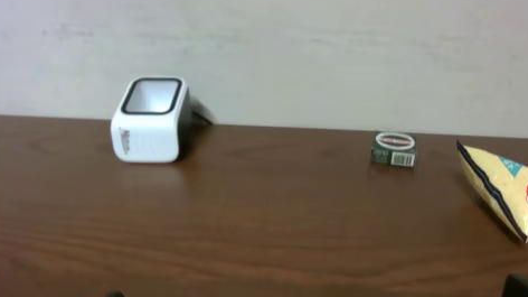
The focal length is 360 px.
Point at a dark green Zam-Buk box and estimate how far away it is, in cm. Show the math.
Pixel: (394, 151)
Edge pixels: (373, 146), (416, 151)
Size in pixels = √((416 - 373)² + (151 - 146)²) = 43 px
True size ≈ 6.0 cm
Distance from the camera = focal length × true size / size in pixels = 360 × 6.0 / 43 = 50.2 cm
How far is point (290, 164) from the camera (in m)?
0.51
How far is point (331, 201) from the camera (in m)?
0.43
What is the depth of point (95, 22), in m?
0.55
